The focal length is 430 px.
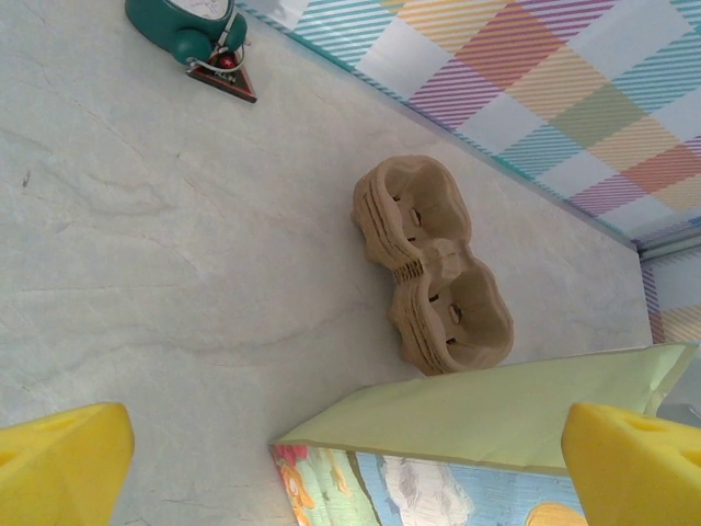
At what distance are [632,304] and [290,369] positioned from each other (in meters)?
0.645

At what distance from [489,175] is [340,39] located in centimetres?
27.6

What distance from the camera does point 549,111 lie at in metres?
0.575

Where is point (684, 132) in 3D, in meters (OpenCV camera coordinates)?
(0.465, -0.181, 0.582)

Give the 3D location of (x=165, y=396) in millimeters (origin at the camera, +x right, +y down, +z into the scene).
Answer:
(-132, 98, 317)

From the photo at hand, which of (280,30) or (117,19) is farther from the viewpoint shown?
(280,30)

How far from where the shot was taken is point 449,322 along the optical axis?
43.4 cm

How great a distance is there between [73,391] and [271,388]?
0.143 metres

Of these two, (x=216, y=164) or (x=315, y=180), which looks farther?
(x=315, y=180)

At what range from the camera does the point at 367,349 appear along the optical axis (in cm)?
42.2

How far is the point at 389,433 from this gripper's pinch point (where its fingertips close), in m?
0.170

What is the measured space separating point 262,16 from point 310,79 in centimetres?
9.4

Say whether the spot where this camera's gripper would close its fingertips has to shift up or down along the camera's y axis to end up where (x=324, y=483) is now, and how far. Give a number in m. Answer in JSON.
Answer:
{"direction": "down", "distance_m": 0.113}

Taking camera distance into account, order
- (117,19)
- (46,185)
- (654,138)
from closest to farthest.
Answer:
(46,185)
(117,19)
(654,138)

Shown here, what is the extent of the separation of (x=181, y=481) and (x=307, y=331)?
0.154 m

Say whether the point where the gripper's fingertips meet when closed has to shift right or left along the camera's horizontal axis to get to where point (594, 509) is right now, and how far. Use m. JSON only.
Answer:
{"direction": "right", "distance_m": 0.048}

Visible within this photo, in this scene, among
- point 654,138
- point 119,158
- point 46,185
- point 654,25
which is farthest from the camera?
point 654,138

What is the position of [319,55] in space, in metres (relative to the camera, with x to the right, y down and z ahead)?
(-0.031, -0.261, 0.534)

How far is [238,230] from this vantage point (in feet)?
1.273

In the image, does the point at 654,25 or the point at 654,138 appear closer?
the point at 654,25

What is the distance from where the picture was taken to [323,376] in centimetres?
38.9

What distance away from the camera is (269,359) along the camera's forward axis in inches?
14.48

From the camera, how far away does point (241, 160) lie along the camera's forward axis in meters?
0.412

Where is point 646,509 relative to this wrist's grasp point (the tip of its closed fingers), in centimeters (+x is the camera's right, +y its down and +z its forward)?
(4.8, 0.5, -2.3)

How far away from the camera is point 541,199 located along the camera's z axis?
0.674 metres

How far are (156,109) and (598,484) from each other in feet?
1.349

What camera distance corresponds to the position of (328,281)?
42.2 cm
